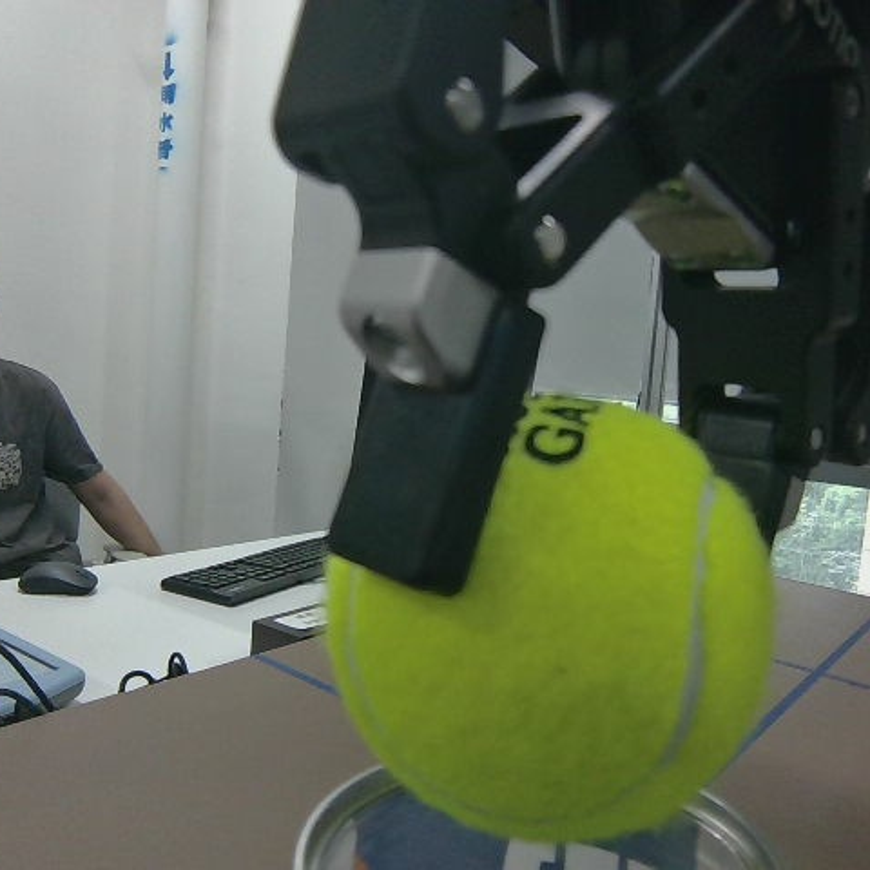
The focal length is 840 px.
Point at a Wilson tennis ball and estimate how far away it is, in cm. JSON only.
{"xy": [560, 702], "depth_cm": 16.7}
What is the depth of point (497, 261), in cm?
14.8
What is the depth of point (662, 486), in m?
0.177
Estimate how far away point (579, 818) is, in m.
0.183
